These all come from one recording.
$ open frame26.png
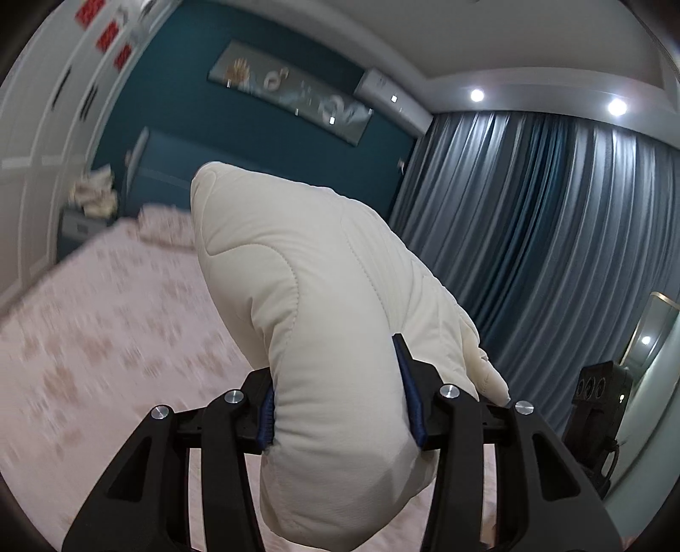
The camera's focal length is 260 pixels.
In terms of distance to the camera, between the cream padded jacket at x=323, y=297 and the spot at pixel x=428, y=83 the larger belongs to the spot at pixel x=428, y=83.
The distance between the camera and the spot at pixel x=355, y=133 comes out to 2.11 meters.
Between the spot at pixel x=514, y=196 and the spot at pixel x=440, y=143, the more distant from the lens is the spot at pixel x=440, y=143.
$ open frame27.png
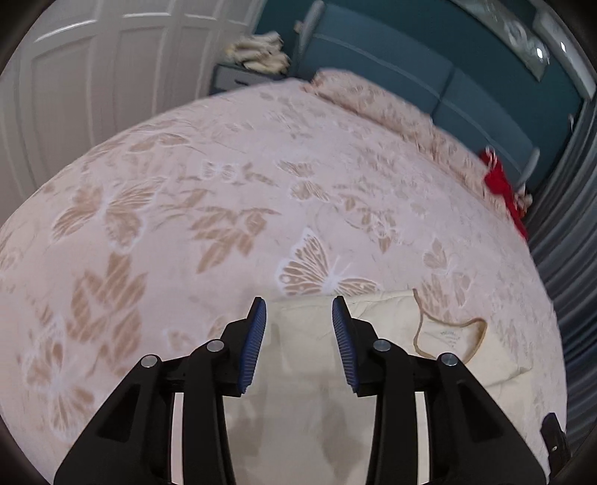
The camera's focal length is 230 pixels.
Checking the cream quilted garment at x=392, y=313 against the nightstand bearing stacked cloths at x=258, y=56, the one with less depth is the cream quilted garment.
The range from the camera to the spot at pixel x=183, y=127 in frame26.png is 1.41 meters.
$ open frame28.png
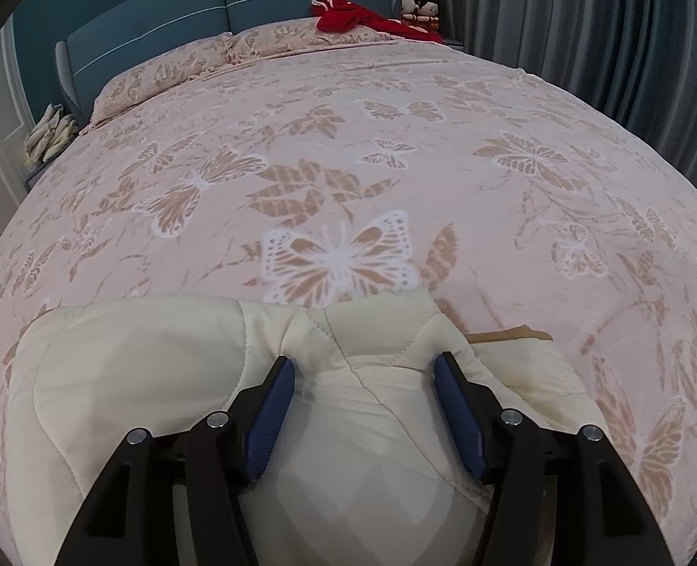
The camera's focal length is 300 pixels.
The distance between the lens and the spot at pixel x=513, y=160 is 0.27 meters.
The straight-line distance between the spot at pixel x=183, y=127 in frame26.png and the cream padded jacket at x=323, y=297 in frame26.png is 2.04 meters.
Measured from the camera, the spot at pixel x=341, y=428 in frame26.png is 0.08 meters away.
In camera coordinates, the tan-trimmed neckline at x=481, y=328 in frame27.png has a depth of 0.25 meters.
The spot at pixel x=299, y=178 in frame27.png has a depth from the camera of 0.38 meters.
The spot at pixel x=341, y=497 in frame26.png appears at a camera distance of 0.06 meters.
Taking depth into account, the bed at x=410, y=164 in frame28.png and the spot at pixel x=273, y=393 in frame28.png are 0.24 meters apart.
